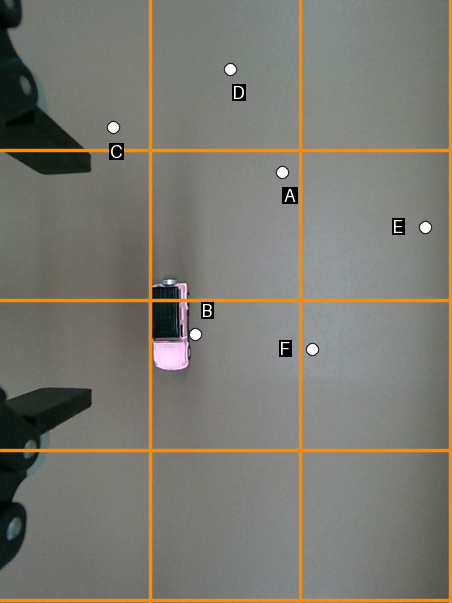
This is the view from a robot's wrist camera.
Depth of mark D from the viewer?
53 cm
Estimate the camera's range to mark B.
55 cm
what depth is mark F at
53 cm
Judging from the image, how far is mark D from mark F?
43 cm
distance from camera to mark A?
53 cm
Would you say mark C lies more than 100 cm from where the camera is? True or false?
false
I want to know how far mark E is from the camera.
50 cm
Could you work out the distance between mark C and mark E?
48 cm
